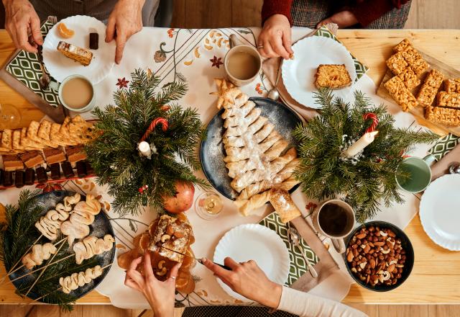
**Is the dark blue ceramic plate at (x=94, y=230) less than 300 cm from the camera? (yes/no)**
yes

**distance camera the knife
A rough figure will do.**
115 cm

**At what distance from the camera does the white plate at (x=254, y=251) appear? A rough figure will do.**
121 cm

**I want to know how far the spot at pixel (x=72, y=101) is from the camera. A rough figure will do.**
117 cm

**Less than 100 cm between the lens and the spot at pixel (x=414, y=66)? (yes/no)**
no

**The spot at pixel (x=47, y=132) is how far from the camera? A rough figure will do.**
117 cm

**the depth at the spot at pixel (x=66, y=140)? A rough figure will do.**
117 cm

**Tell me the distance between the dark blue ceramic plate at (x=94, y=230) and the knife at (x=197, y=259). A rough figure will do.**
27 cm

